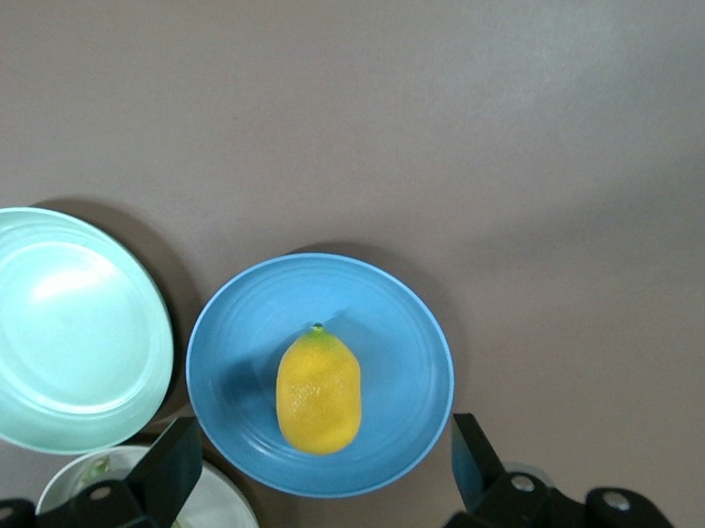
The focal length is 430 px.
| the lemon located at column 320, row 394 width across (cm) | 5.7 |
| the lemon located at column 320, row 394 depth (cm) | 27.3 |
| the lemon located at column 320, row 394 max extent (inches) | 3.5 |
